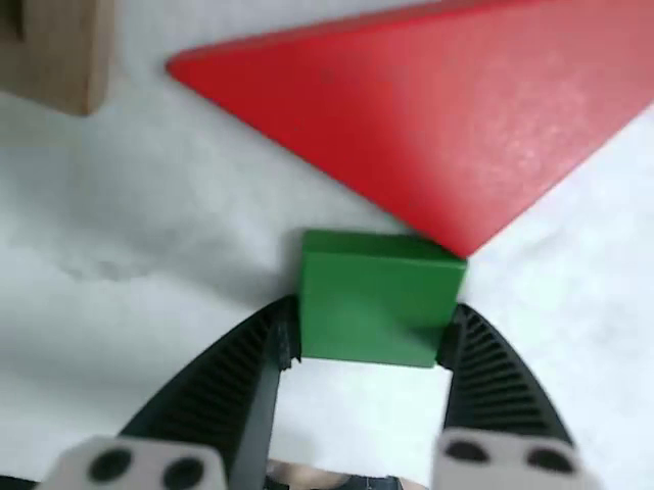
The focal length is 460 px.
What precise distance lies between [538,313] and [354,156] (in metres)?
0.076

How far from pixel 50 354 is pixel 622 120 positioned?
0.170m

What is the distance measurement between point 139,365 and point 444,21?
0.442 feet

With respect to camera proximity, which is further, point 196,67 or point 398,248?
point 398,248

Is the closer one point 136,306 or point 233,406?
point 233,406

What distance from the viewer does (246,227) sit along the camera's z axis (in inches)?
4.50

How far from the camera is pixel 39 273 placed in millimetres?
127

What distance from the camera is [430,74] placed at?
87 millimetres

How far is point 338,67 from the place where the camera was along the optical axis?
0.087 metres

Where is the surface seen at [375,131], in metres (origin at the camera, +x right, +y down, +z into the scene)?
(0.008, -0.023, 0.094)

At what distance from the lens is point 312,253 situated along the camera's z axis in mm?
109

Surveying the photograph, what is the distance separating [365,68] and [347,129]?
1.2cm

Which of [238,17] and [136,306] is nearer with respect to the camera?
[238,17]

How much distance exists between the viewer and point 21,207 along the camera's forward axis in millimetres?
114

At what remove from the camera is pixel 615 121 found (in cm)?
9.1

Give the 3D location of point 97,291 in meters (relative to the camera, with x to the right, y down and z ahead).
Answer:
(-0.068, 0.013, 0.131)

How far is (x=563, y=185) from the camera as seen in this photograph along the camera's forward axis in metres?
0.108
